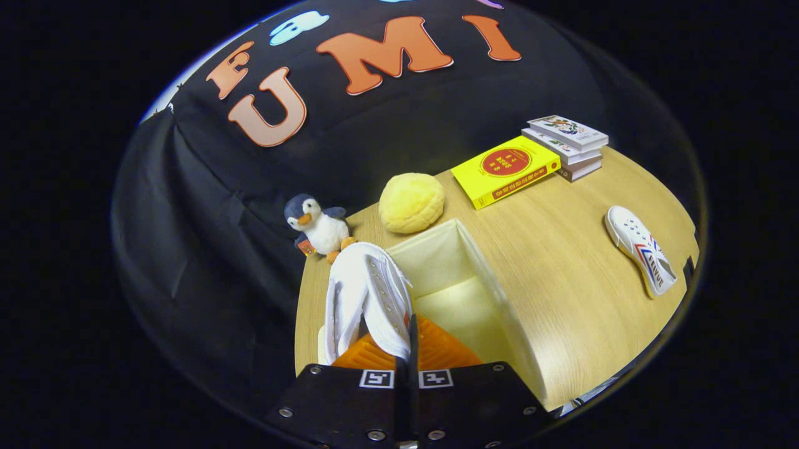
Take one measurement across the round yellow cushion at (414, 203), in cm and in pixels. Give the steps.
Real size ~ 15.1 cm
Edges: (378, 203), (444, 203)
Apparent size = 444 - 378 = 66 px
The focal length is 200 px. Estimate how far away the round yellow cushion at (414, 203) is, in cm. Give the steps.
Depth = focal length * real size / apparent size = 200 * 15.1 / 66 = 45.8 cm
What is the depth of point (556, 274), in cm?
27.5
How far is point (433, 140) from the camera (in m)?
0.62
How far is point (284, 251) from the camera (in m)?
0.89
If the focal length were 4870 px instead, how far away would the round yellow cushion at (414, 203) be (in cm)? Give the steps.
Depth = focal length * real size / apparent size = 4870 * 15.1 / 66 = 1114.2 cm
